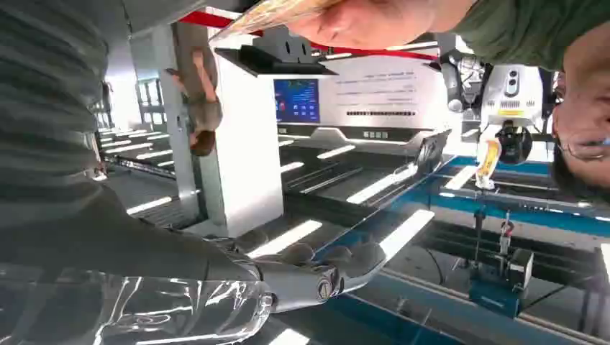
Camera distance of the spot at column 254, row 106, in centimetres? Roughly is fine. Approximately 356 centimetres.
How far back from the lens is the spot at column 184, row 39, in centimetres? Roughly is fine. Approximately 320 centimetres.
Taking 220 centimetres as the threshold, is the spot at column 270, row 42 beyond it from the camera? No.
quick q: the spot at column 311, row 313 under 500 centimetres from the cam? Yes.
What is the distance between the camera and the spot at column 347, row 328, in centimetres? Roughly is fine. Approximately 232 centimetres.
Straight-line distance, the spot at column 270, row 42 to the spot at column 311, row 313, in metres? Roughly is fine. Approximately 2.02 metres.
